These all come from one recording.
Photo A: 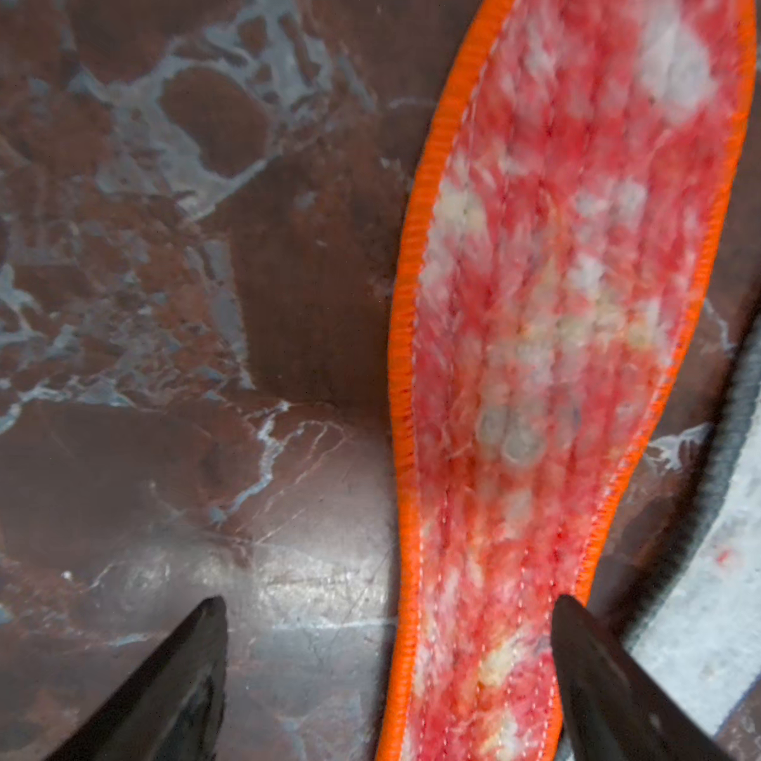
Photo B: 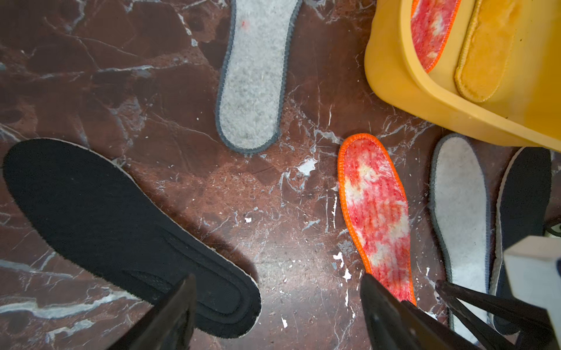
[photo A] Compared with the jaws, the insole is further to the right in the image.
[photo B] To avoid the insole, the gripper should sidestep right.
